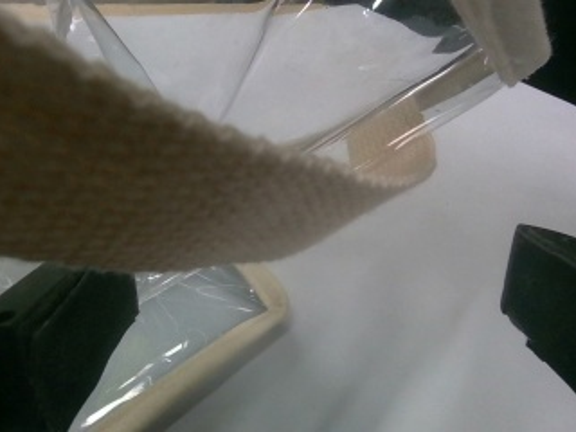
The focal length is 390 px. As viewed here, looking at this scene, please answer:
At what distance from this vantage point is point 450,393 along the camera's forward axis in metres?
0.17

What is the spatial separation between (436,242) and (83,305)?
0.21m

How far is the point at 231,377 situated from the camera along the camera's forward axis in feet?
0.49

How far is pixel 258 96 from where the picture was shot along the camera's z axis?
32.1 centimetres

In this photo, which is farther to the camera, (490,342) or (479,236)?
(479,236)

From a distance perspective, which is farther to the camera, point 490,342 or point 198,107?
point 198,107

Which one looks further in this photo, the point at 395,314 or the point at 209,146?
the point at 395,314

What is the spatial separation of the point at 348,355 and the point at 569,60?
607mm

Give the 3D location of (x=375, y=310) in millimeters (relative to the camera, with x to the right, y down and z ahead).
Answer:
(42, 46, 189)

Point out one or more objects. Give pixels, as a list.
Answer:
- strap [121, 171]

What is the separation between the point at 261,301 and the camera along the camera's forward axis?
170 millimetres

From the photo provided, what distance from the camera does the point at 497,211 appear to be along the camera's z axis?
281 millimetres

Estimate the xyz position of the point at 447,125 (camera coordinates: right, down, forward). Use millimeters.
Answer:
(149, -85, 368)

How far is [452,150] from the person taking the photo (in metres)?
0.33

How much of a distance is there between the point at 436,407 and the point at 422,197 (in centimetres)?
14.8

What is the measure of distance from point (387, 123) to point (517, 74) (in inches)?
1.58

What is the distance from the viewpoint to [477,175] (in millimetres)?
312

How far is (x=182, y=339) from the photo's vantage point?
0.15 m
